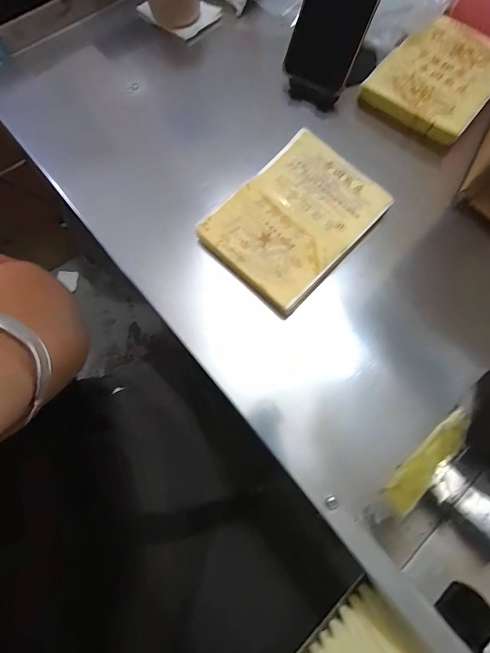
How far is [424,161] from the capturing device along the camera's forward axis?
38.2 centimetres

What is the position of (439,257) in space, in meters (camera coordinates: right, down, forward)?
(0.248, -0.089, 0.400)

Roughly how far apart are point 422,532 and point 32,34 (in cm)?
77.9

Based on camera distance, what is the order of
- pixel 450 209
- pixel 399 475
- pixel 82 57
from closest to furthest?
1. pixel 399 475
2. pixel 450 209
3. pixel 82 57

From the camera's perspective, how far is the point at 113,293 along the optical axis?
1.16 metres

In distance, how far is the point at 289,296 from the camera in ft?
0.98

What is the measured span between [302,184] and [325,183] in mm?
23

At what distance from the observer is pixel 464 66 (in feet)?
1.16

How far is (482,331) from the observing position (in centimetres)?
38.7

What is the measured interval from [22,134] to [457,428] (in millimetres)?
682

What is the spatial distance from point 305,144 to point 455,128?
165mm

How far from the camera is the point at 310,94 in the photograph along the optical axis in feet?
1.21

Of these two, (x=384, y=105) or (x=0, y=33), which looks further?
(x=0, y=33)

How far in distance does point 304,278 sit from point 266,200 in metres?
0.09

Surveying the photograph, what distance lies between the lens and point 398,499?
30.0 cm

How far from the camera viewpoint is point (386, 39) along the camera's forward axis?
0.37 metres

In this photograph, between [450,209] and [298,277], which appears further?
[450,209]

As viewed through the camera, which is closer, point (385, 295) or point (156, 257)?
point (385, 295)

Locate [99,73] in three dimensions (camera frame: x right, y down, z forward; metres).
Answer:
(-0.211, -0.372, 0.469)

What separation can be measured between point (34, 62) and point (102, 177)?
0.593 ft

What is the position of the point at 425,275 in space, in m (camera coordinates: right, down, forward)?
(0.241, -0.070, 0.421)

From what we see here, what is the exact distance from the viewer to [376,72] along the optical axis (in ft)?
1.16

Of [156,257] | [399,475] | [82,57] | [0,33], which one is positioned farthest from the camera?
[156,257]
